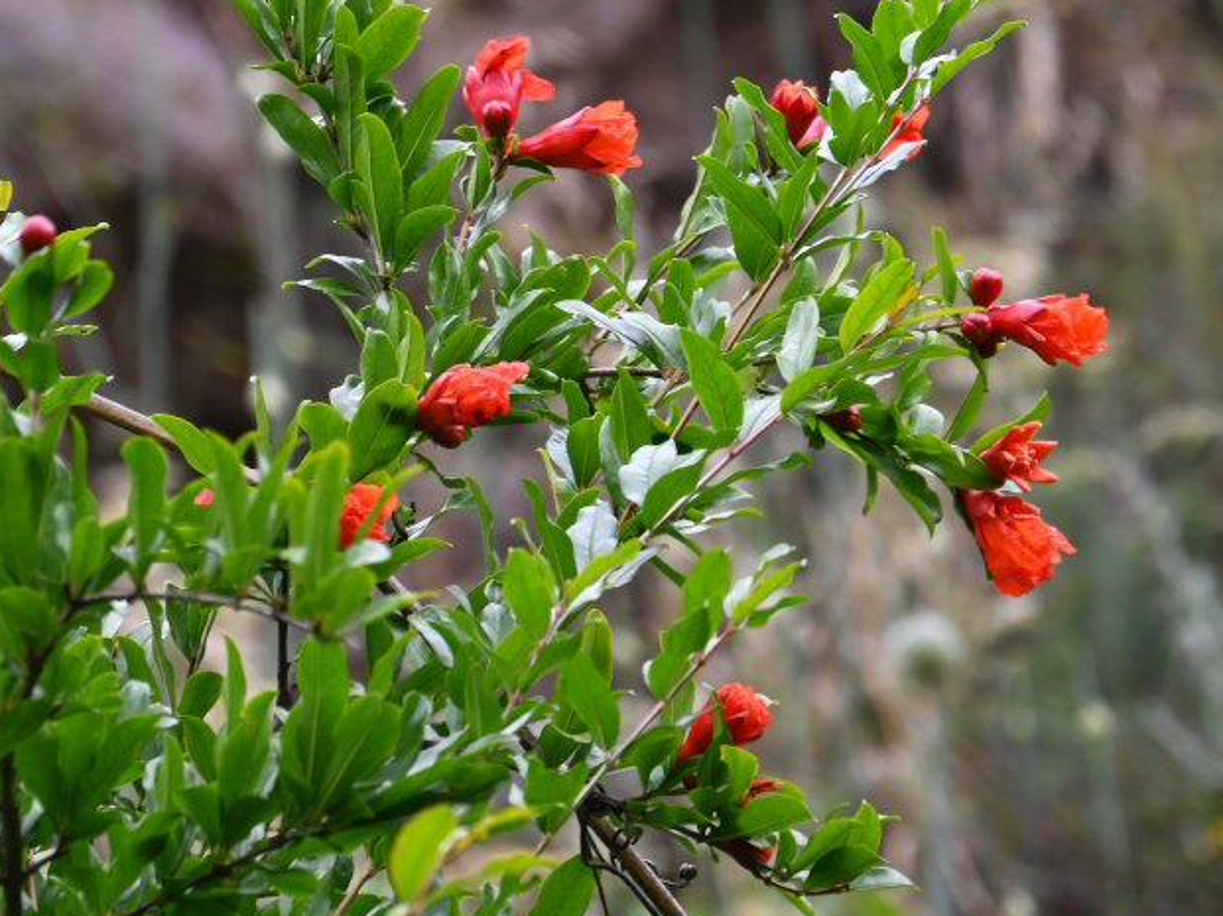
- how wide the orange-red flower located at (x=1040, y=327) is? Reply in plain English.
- Edge to edge, the orange-red flower located at (x=1040, y=327) spans 0.9 in.
